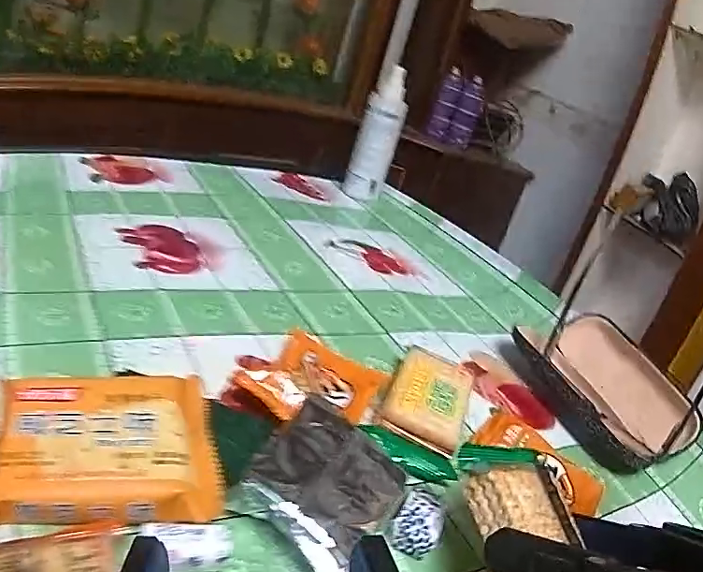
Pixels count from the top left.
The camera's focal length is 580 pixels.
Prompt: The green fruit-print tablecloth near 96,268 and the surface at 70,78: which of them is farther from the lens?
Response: the surface at 70,78

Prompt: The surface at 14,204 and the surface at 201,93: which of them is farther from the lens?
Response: the surface at 201,93

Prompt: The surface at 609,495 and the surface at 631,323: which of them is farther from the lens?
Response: the surface at 631,323

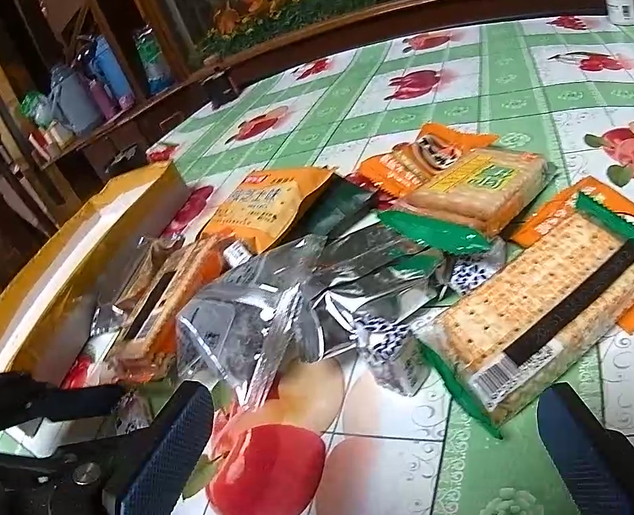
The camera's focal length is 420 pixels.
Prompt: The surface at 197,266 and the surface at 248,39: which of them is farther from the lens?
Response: the surface at 248,39

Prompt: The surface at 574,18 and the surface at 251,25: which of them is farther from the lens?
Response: the surface at 251,25

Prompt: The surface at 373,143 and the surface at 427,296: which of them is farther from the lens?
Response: the surface at 373,143

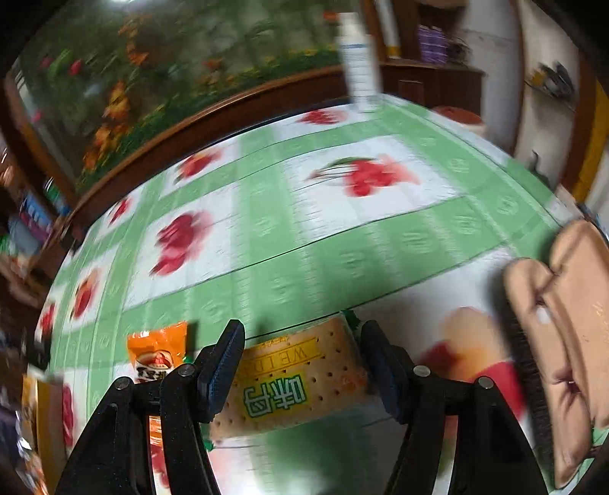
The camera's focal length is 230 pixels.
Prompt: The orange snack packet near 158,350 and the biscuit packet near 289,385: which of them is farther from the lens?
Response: the orange snack packet

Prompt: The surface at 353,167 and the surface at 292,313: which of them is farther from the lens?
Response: the surface at 353,167

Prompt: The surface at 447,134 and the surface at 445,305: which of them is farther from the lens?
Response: the surface at 447,134

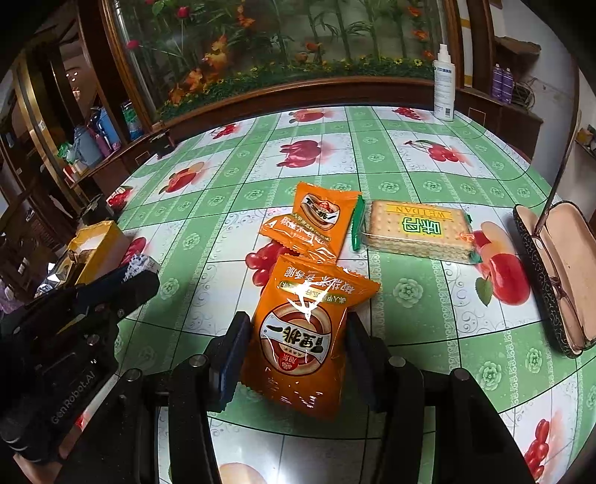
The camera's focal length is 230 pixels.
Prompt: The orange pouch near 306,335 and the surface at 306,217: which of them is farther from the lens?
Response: the surface at 306,217

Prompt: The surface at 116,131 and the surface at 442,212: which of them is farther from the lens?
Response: the surface at 116,131

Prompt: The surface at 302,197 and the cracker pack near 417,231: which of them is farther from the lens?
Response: the surface at 302,197

